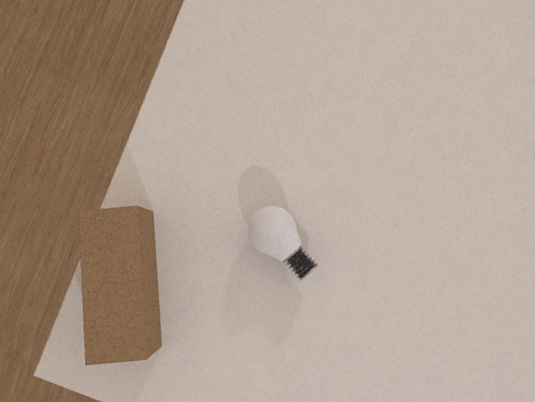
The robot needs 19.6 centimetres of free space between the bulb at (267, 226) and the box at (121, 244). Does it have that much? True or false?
false
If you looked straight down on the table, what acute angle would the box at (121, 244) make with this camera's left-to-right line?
around 85°
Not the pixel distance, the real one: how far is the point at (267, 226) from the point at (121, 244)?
around 13.7 centimetres
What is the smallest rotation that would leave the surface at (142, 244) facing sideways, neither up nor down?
around 1°
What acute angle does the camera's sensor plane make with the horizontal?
around 6°
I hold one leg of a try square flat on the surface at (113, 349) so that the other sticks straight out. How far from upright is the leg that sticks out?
around 0°
